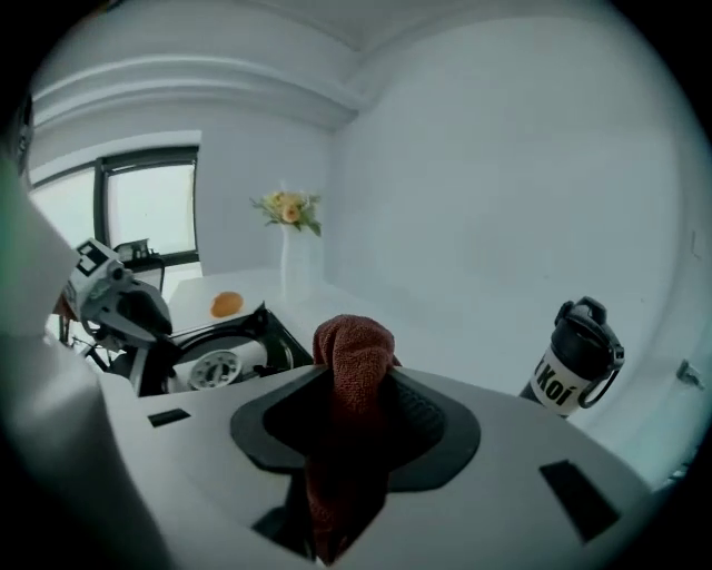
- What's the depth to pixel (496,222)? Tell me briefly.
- The z-distance from the camera to pixel (496,222) is 52.8 centimetres.
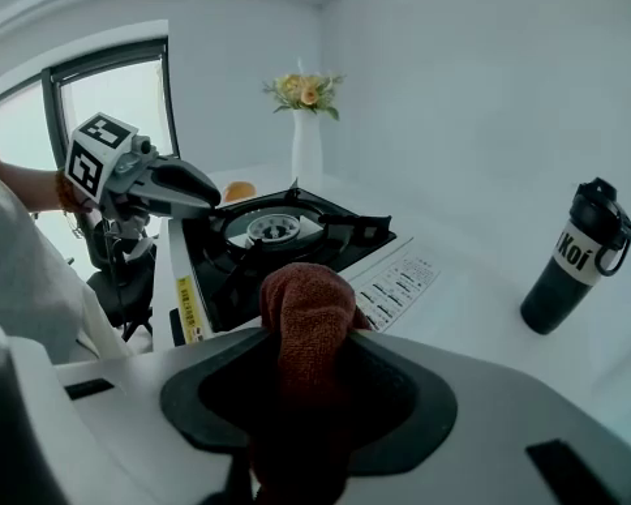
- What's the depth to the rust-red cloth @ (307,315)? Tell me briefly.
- The z-distance from the camera to the rust-red cloth @ (307,315) is 10.0 centimetres.
